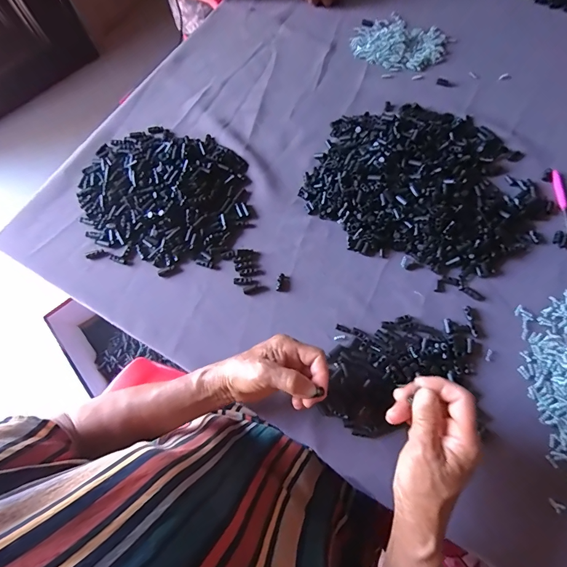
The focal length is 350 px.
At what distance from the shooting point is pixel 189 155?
524mm

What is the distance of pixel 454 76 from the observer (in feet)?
1.942

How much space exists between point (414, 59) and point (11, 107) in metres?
1.591

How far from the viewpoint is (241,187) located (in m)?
0.528

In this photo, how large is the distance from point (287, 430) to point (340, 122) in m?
0.460

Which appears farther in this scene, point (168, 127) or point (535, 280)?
point (168, 127)

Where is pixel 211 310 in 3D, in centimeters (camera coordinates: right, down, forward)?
(-9.5, 3.6, 46.5)

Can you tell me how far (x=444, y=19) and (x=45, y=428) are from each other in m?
0.877

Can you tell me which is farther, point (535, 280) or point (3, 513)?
point (535, 280)

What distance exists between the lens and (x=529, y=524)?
14.23 inches

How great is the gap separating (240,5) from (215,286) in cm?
59.5

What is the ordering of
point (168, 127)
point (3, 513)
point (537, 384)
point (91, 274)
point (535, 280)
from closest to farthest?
point (3, 513)
point (537, 384)
point (535, 280)
point (91, 274)
point (168, 127)

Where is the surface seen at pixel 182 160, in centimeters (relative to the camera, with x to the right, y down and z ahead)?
(-15.0, -18.3, 52.0)

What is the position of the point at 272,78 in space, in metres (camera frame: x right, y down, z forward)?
(-0.020, -0.363, 0.618)

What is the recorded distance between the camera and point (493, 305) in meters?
0.440

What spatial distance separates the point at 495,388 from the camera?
0.409m

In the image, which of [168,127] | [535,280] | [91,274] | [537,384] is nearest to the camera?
[537,384]

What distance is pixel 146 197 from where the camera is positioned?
1.660ft

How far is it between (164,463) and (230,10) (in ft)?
2.616

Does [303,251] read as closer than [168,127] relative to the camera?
Yes

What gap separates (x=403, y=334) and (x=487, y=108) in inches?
16.18

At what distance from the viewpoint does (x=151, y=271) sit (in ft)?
1.605

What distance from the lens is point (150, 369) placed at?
50.1 centimetres
